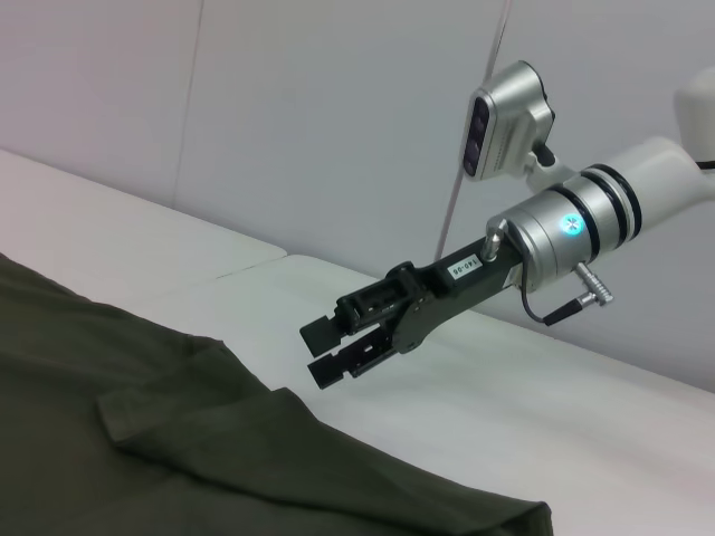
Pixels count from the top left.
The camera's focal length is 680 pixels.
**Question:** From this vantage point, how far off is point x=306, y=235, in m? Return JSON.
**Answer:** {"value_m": 0.902}

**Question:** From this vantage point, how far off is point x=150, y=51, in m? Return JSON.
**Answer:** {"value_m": 0.939}

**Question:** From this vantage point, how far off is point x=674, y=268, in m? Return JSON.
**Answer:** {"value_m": 0.740}

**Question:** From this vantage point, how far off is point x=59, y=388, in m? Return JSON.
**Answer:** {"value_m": 0.435}

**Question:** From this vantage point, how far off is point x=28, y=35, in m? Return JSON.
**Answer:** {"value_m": 1.001}

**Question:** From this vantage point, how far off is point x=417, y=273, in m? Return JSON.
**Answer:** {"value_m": 0.465}

